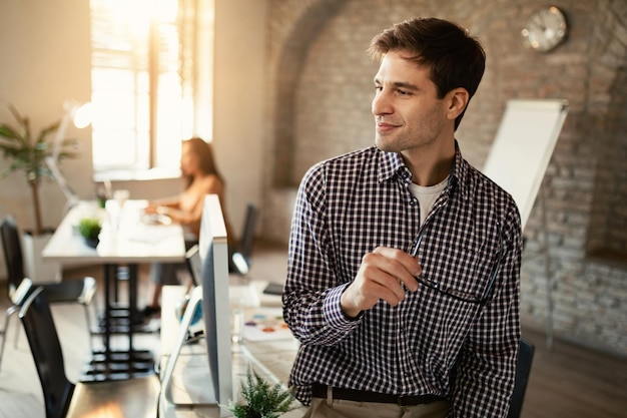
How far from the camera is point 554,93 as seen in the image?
4727 mm

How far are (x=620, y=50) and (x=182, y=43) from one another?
14.2 ft

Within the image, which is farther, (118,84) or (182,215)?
(118,84)

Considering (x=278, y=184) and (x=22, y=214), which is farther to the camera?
(x=278, y=184)

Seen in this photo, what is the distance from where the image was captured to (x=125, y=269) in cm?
576

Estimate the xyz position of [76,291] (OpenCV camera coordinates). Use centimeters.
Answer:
(-143, 50, 384)

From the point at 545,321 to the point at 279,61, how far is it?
398 cm

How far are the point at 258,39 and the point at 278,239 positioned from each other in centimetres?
227

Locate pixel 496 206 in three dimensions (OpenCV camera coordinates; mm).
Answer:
(433, -5, 1504)

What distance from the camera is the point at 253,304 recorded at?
102 inches

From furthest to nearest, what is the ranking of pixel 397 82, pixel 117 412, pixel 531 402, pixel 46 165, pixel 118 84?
pixel 118 84
pixel 46 165
pixel 531 402
pixel 117 412
pixel 397 82

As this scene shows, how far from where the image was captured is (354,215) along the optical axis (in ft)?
4.77

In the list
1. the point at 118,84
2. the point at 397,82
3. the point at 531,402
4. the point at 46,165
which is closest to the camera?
the point at 397,82

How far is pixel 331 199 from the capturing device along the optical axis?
4.74 ft

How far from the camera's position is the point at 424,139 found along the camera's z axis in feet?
4.68

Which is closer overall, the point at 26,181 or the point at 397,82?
the point at 397,82

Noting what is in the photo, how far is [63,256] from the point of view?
333cm

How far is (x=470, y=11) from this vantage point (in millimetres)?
5359

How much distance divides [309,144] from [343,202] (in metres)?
6.01

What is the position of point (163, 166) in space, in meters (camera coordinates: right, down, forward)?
(-1.62, -0.45, 6.86)

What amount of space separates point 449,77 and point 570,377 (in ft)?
10.8

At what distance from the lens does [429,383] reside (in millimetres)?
1488

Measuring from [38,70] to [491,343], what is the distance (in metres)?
5.07
